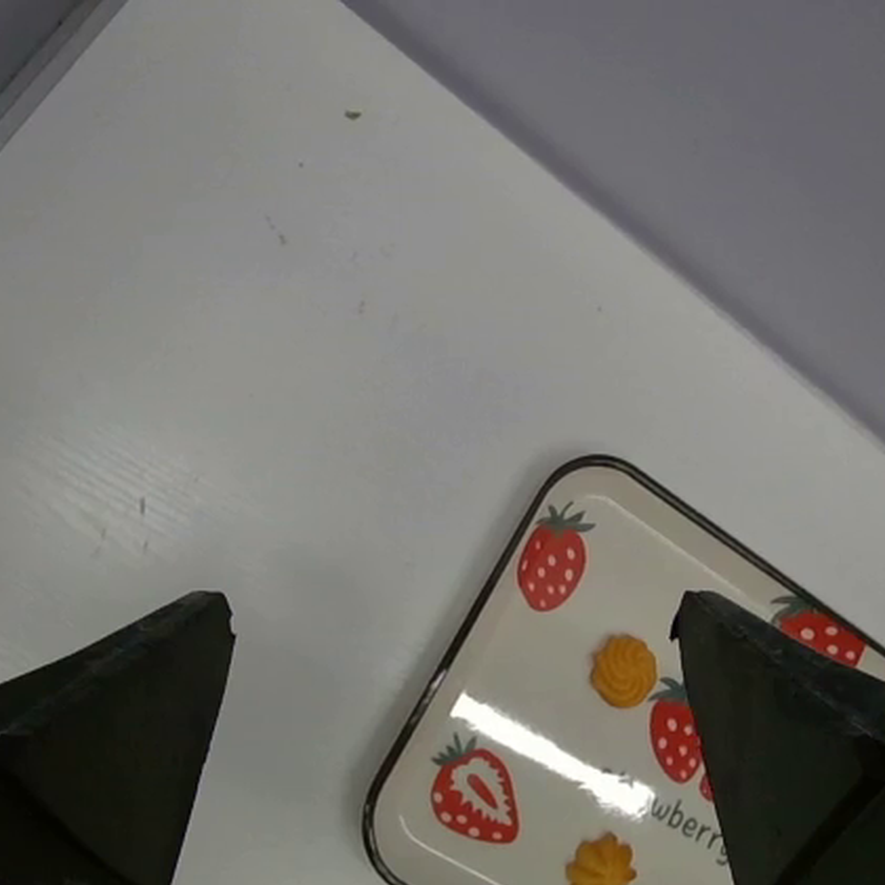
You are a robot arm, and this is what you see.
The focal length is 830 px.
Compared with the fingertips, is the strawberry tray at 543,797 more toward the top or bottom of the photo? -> The strawberry tray at 543,797 is nearer the bottom of the photo than the fingertips.
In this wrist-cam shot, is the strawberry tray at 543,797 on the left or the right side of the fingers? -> For the strawberry tray at 543,797, it's right.
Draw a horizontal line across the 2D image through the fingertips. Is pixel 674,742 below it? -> Yes.
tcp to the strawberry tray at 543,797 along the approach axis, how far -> Around 0.088 meters forward.
